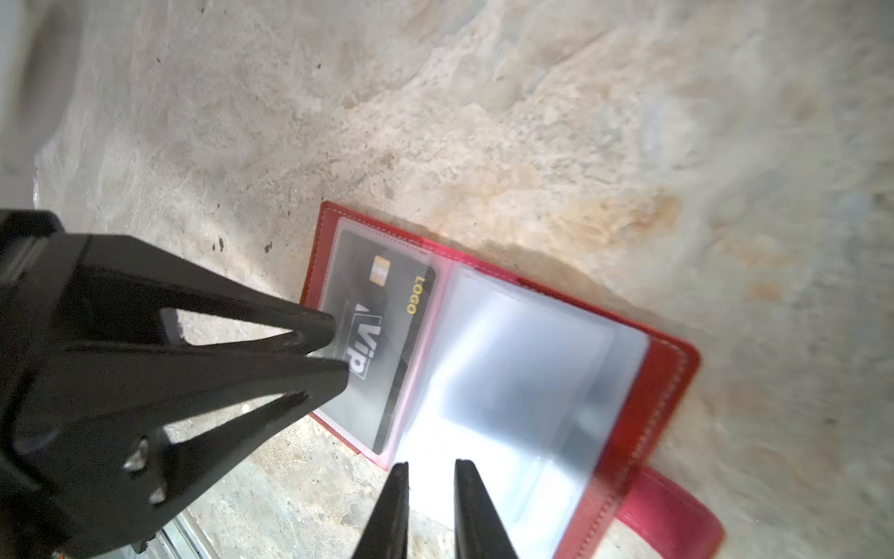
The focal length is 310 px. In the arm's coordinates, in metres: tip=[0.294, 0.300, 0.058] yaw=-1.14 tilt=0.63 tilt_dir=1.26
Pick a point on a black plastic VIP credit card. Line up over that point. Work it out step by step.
Black plastic VIP credit card: pixel (380, 284)
Going straight down, the gripper lands at: (474, 427)
Offset right in the picture ≈ -0.046 m
Offset up in the picture ≈ 0.055 m
Picture right, in the arm's axes = (cos(yaw), sin(yaw)) = (cos(-1.14), sin(-1.14)) = (0.418, -0.909)
Picture up, in the arm's axes = (-sin(yaw), cos(yaw)) = (0.909, 0.418)
Move = offset right * picture right + offset up * picture up = -0.046 * (0.418, -0.909) + 0.055 * (0.909, 0.418) = (0.031, 0.065) m
Goal = tip + move = (0.294, 0.300) + (0.031, 0.065) = (0.325, 0.365) m
Length of the move = sqrt(0.031^2 + 0.065^2) = 0.072 m
Lined up already (within 0.02 m)? 0.072 >= 0.02, so no
